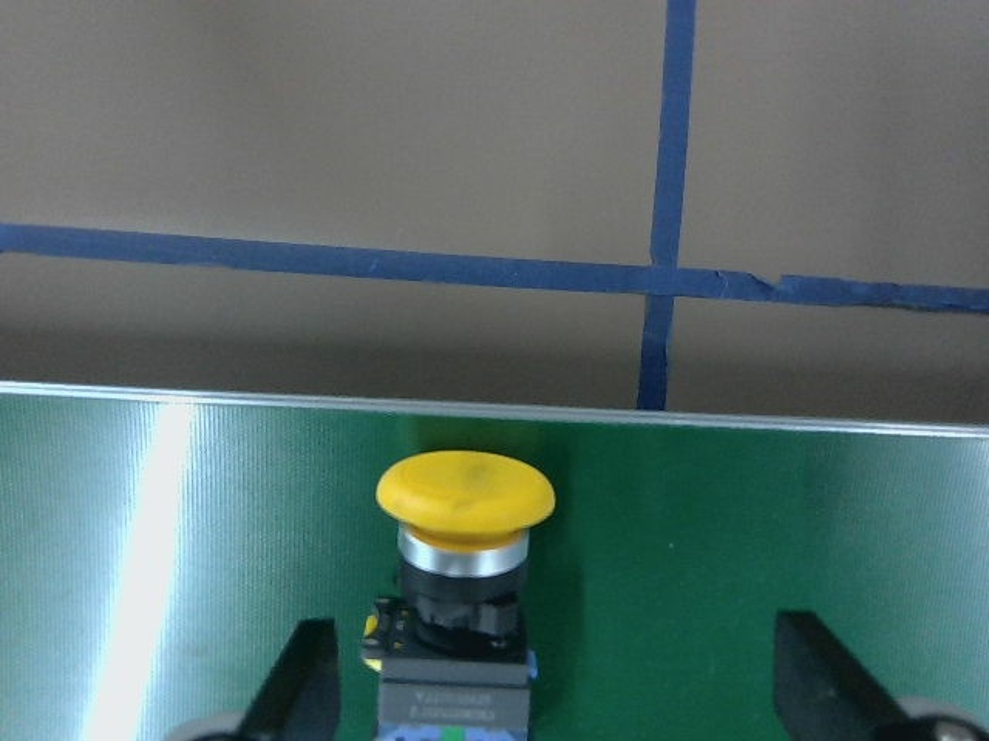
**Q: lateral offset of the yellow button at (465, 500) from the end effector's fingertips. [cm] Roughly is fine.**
Left 2 centimetres.

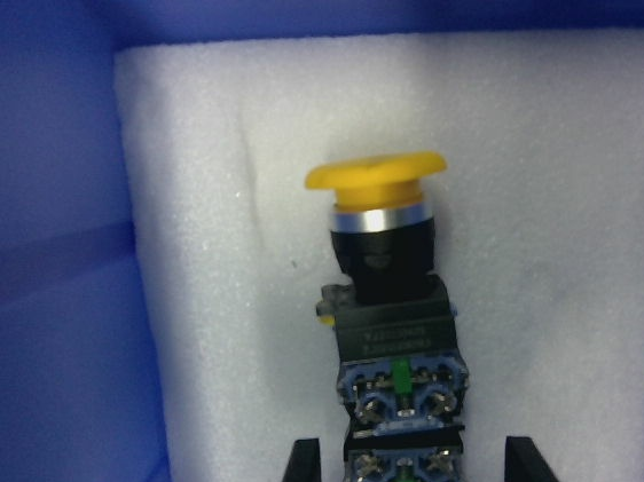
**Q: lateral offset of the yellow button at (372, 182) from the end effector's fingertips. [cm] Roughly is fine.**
Left 1 centimetre.

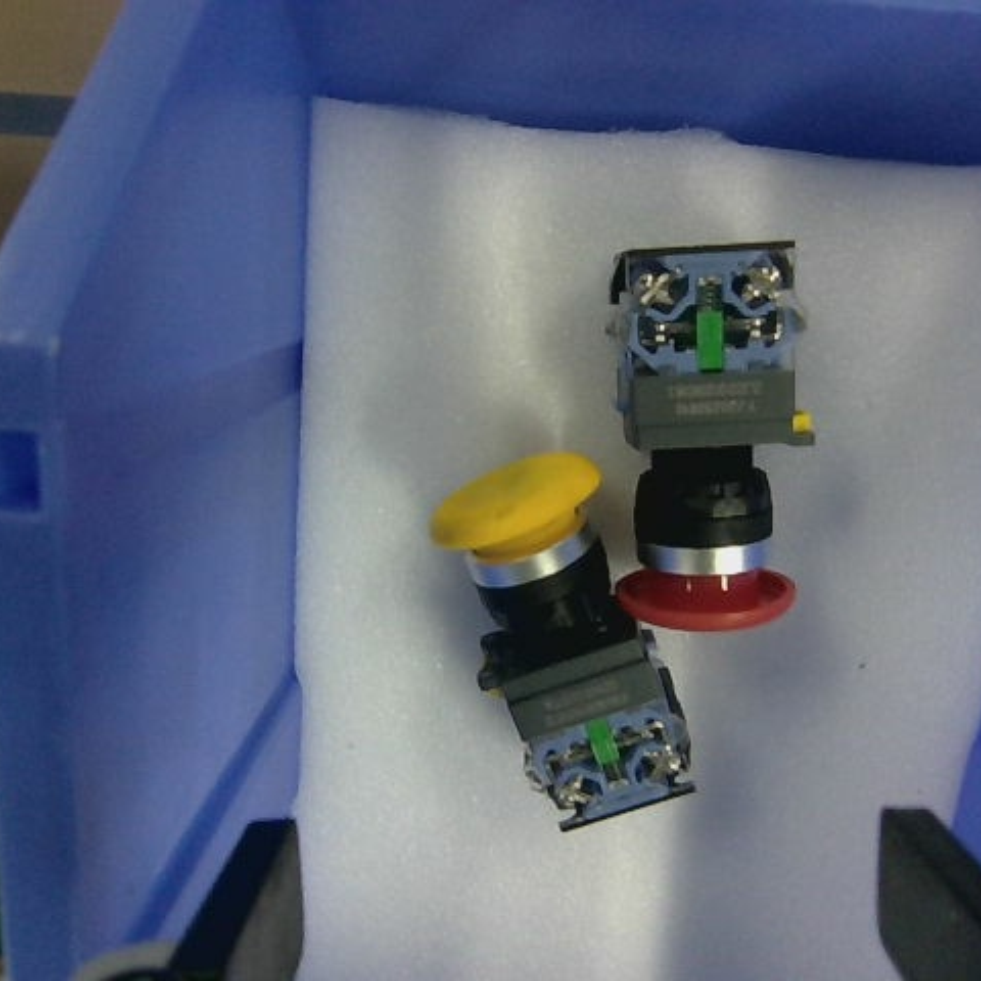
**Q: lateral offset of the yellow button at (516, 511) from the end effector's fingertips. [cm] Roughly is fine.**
Left 1 centimetre.

